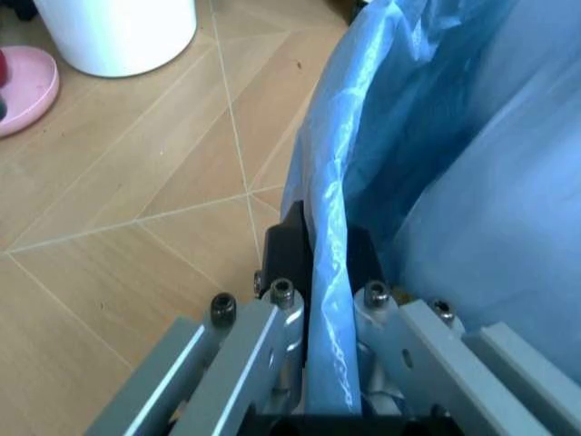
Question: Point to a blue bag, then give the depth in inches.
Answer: (330, 272), 3.3in

